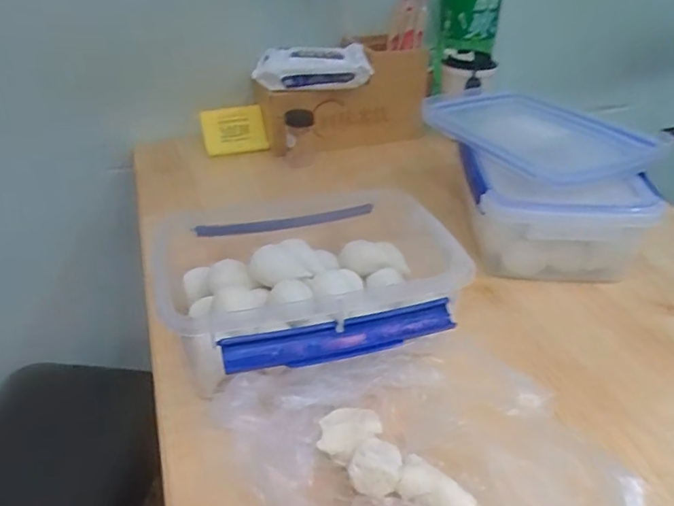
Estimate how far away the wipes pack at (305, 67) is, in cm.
80.5
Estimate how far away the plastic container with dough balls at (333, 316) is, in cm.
49.1
